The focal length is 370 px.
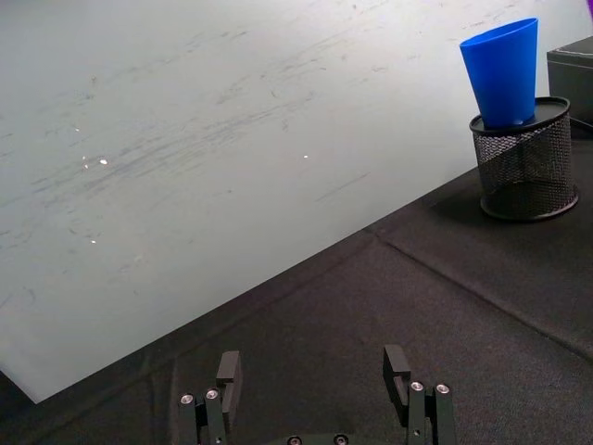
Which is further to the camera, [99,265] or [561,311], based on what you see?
[99,265]

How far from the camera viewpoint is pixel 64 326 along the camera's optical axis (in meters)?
0.66

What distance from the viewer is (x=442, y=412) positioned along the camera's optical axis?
132 millimetres

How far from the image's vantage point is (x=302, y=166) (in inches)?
27.49

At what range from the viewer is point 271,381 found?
30.3 centimetres

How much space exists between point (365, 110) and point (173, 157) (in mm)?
365

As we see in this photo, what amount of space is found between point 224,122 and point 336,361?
0.47 metres

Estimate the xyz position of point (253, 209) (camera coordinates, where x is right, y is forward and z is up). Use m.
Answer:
(-0.085, 0.696, 0.013)

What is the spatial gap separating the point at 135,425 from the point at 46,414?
133 mm

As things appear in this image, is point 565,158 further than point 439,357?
Yes

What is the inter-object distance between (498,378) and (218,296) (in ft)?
1.90

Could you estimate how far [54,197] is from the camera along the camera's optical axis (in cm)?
59.0

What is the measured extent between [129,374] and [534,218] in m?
0.44

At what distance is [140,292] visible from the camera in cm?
68.2

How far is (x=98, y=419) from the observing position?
0.34 metres

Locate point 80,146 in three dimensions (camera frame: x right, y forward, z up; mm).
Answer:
(-348, 578, 113)

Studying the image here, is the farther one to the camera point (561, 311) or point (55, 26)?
point (55, 26)

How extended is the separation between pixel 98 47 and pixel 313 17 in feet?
1.14

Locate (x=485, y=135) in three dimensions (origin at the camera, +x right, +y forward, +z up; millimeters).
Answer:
(178, 345, 77)

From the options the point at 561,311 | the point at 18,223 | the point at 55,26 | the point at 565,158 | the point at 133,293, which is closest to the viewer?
the point at 561,311

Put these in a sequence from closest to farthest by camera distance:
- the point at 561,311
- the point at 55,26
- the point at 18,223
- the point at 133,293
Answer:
the point at 561,311 < the point at 55,26 < the point at 18,223 < the point at 133,293

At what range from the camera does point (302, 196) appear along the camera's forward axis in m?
0.72

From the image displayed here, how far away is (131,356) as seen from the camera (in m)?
0.41
